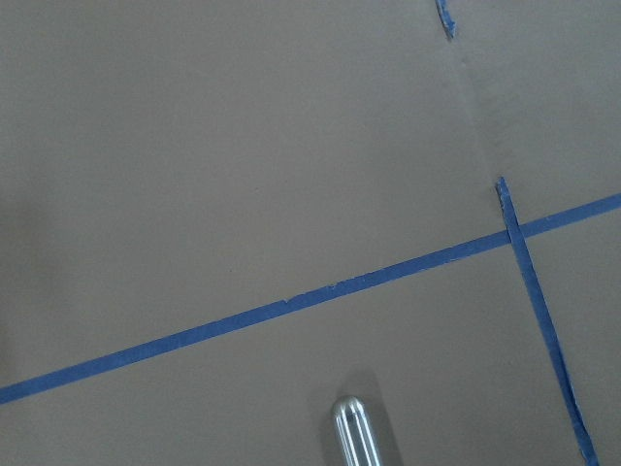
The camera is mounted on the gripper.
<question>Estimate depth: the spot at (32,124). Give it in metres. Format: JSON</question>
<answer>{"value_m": 0.301}</answer>
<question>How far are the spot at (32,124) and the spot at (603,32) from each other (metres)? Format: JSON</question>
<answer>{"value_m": 0.411}</answer>
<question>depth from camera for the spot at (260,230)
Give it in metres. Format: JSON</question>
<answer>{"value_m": 0.304}</answer>
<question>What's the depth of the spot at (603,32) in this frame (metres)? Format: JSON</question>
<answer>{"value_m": 0.332}</answer>
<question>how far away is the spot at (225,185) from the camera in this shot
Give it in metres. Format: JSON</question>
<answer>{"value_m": 0.305}</answer>
